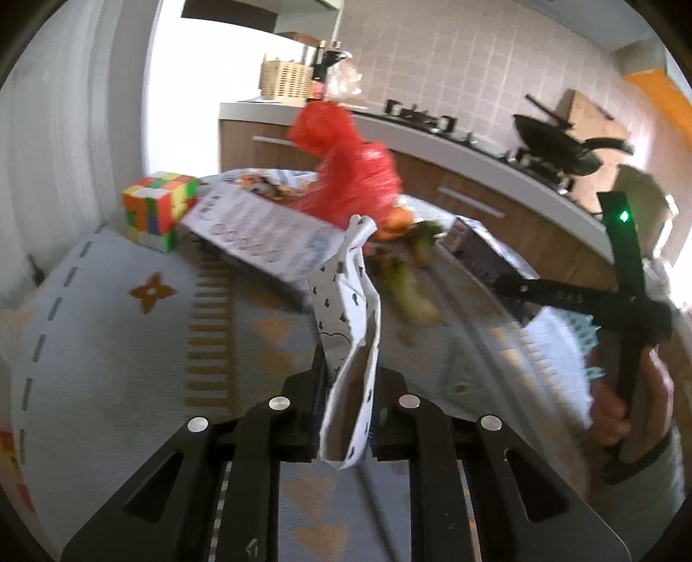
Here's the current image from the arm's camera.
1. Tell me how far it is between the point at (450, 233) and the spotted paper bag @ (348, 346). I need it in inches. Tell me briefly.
roughly 8.3 in
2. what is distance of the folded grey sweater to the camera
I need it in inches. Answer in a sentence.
This image doesn't seem to have a folded grey sweater in it.
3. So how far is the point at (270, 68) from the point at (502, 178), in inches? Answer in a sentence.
They're about 28.8 in apart.
